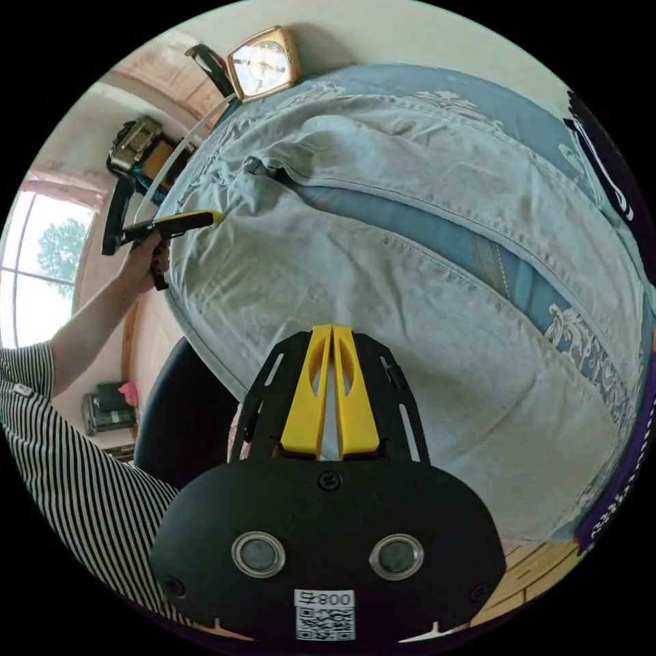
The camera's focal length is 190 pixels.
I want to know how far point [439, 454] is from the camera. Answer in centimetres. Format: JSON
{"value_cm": 11.3}

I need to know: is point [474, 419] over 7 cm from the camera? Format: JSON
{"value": true}

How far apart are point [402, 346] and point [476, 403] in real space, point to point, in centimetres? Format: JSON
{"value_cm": 6.9}

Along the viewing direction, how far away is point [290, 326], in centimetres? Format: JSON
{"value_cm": 16.6}

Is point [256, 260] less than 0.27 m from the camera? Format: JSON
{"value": true}

